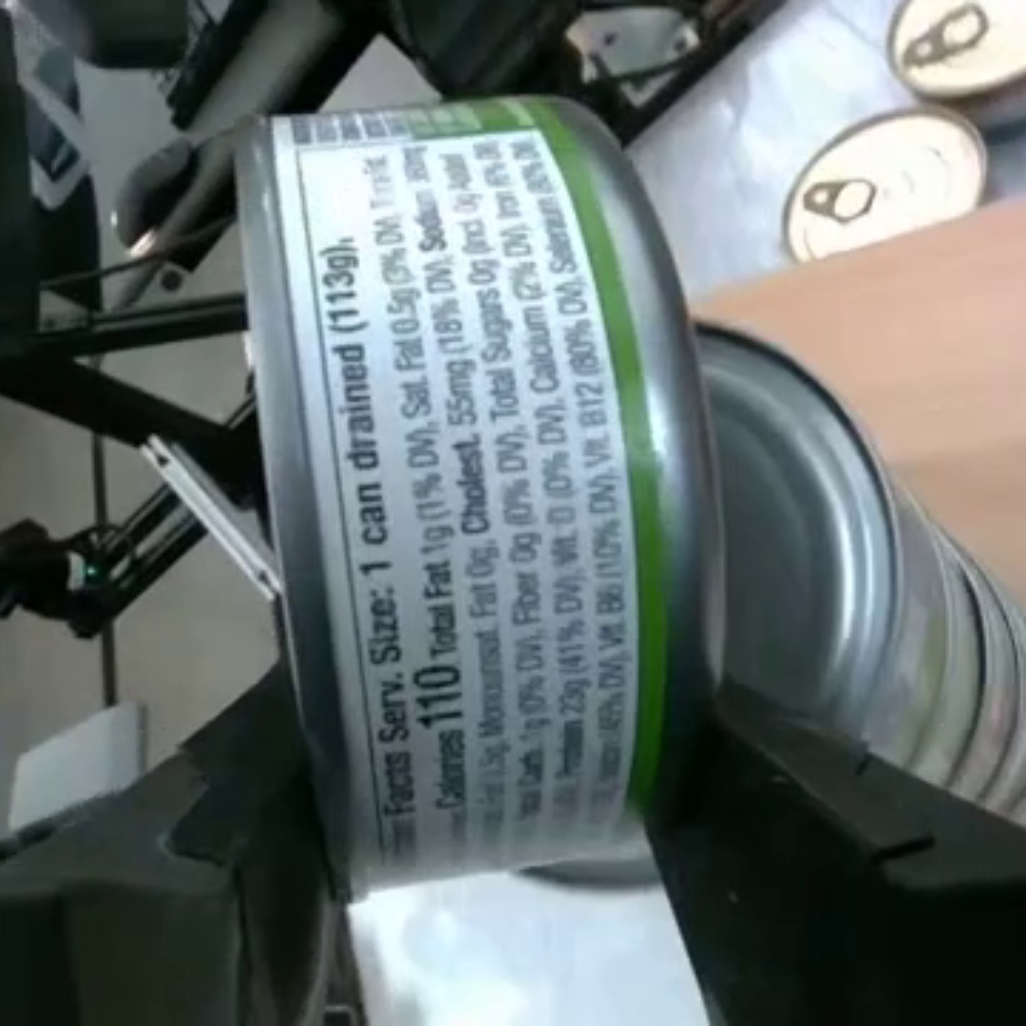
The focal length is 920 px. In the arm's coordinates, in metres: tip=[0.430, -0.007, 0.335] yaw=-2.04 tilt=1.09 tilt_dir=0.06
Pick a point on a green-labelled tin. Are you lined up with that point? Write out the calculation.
Green-labelled tin: at (483, 483)
Going straight down, the gripper lands at: (978, 858)
Error right in the picture ≈ 0.026 m, ignoring height (the point only appears left of the landing spot because of the viewpoint)
Error up in the picture ≈ 0.002 m
Picture right, in the arm's axes = (cos(yaw), sin(yaw)) = (cos(-2.04), sin(-2.04)) = (-0.452, -0.892)
Picture up, in the arm's axes = (-sin(yaw), cos(yaw)) = (0.892, -0.452)
Move = error right · picture right + error up · picture up = 0.026 · (-0.452, -0.892) + 0.002 · (0.892, -0.452) = (-0.010, -0.024) m
New position = tip + move = (0.430, -0.007) + (-0.010, -0.024) = (0.420, -0.031) m
Length of the move = √((-0.010)² + (-0.024)²) = 0.026 m
Lined up (within 0.02 m)? 0.026 ≥ 0.02, so no
